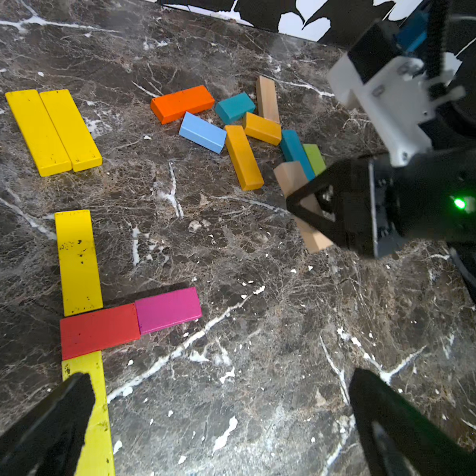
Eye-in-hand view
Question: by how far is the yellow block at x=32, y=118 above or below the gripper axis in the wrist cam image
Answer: up 61 millimetres

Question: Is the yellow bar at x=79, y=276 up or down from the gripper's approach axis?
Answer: down

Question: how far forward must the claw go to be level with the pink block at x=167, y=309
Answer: 129 millimetres

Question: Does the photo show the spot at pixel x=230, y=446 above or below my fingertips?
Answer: below

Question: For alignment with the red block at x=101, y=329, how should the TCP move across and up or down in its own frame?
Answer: left 97 millimetres; down 82 millimetres

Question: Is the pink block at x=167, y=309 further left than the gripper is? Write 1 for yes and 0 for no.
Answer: 1

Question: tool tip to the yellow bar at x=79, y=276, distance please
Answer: 184 millimetres

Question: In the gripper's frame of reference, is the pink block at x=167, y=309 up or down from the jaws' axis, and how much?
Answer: down 86 millimetres

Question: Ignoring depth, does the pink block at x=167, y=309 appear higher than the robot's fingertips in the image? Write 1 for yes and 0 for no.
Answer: 1

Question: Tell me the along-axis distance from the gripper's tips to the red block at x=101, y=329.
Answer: 102 millimetres

